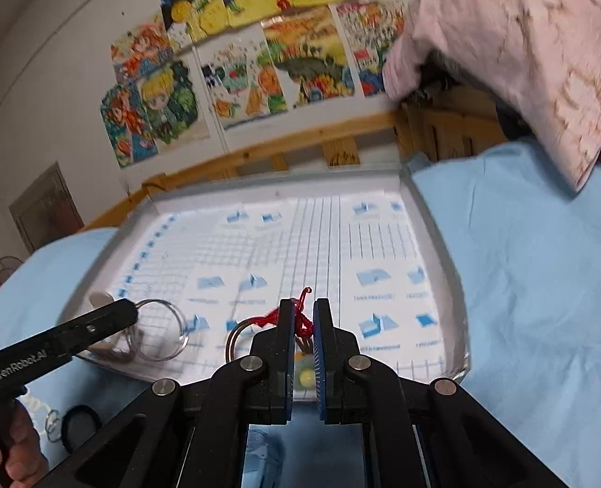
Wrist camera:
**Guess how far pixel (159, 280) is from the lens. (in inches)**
10.5in.

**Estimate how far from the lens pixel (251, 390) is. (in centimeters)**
7.2cm.

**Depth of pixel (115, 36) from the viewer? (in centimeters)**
78.5cm.

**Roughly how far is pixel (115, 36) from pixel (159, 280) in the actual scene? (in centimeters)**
127.5cm.

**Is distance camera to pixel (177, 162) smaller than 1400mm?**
Yes.

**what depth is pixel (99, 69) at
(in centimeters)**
86.2cm.

